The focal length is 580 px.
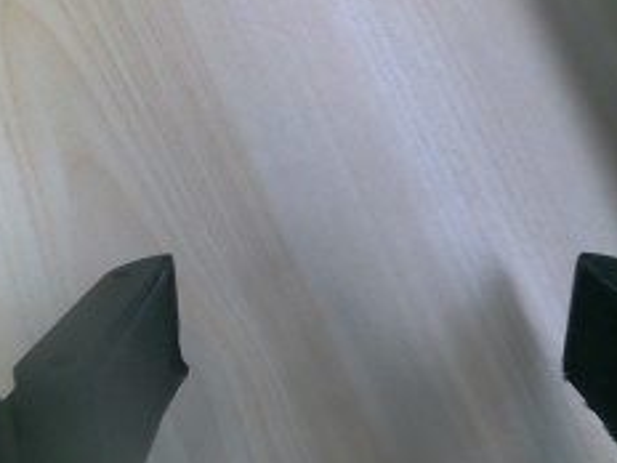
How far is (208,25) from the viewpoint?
5.35 inches

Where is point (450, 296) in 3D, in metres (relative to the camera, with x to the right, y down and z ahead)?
(0.031, 0.014, 0.125)

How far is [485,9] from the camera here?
131 millimetres

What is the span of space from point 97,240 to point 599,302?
0.103m

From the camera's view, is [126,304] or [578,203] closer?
[126,304]

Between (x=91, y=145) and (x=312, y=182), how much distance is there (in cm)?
5.2

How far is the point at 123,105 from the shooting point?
5.33 inches

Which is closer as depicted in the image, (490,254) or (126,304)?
(126,304)

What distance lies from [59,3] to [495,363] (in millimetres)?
130

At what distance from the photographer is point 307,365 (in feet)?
0.411

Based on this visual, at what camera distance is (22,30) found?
0.140 m

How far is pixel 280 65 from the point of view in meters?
0.133

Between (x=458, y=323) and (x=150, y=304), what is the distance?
68 millimetres

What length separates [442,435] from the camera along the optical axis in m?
0.122

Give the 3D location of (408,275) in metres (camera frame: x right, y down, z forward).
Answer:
(0.022, 0.010, 0.126)

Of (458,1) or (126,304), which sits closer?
(126,304)

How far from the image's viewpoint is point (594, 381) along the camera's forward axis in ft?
0.288

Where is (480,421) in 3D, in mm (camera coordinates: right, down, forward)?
(37, 41, 121)

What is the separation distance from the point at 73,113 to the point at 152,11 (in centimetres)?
3.0

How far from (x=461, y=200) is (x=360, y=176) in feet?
0.075

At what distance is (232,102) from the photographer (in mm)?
133
